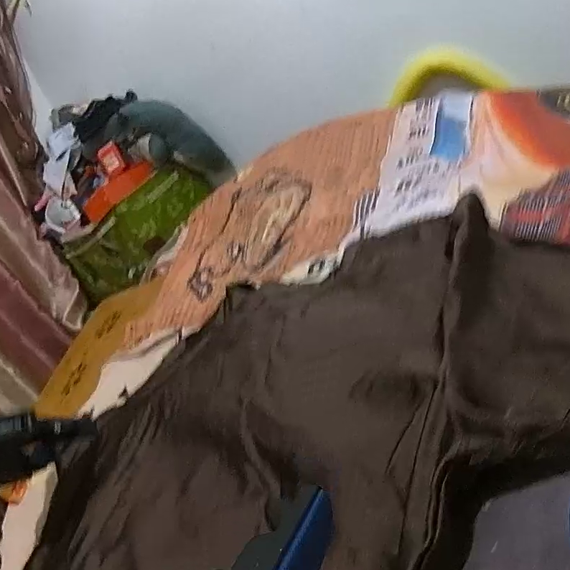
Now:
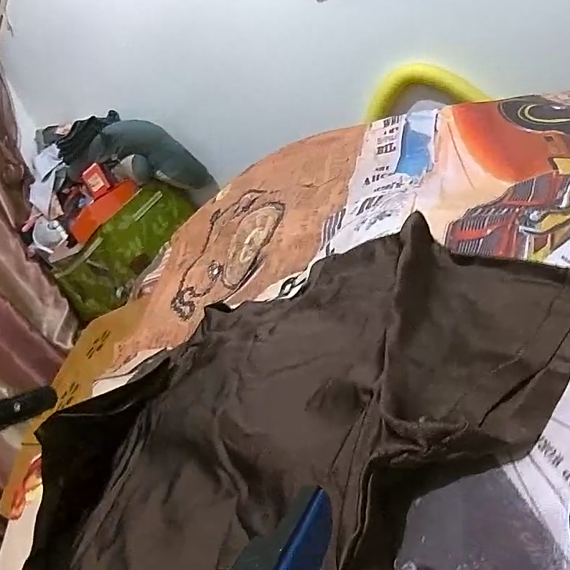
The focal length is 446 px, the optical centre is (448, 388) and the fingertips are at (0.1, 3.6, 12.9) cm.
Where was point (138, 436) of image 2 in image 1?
[148, 425]
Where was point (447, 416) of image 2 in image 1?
[529, 410]
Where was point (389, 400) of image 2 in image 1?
[456, 392]
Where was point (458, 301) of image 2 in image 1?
[520, 287]
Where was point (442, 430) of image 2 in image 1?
[529, 425]
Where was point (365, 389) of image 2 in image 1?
[426, 378]
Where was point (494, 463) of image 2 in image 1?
out of view
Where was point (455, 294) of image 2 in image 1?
[516, 280]
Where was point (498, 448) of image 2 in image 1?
out of view
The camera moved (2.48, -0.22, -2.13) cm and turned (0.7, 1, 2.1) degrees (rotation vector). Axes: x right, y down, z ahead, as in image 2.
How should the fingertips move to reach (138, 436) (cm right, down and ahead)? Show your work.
Match in image 1: (148, 425)
Lens distortion: too large to triangulate
Depth by eye ≈ 26.8 cm
Right of the camera ≈ -22.8 cm
Down from the camera ≈ 3.6 cm
Offset = (right, down, depth) - fingertips = (-22.8, 3.6, 26.8) - (0.1, 3.6, 12.9) = (-22.9, 0.0, 13.9) cm
Between the fingers? no
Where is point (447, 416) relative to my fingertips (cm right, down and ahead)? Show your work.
Match in image 1: (529, 410)
Lens distortion: small
Without the rotation = (529, 410) rotated by (-0.7, -1, -2.1) degrees = (522, 413)
Shift in x = 522 - 447 = 75 px
Pixels from centre = 522 - 448 = 74 px
Depth = (focal length * move right - pixels from centre * move ahead) / shift = (446 * 2.48 - 74 * (-2.13)) / 75 = (1106.08 - (-157.62)) / 75 = 1263.7 / 75 = 16.8 cm
Right of the camera = (x - centre x) * depth / focal length = (447 - 448) * 16.8 / 446 = 0.0 cm
Down from the camera = (y - centre y) * depth / focal length = (416 - 388) * 16.8 / 446 = 1.1 cm
Offset = (right, down, depth) - fingertips = (0.0, 1.1, 16.8) - (0.1, 3.6, 12.9) = (-0.1, -2.5, 3.9) cm
Between the fingers? no
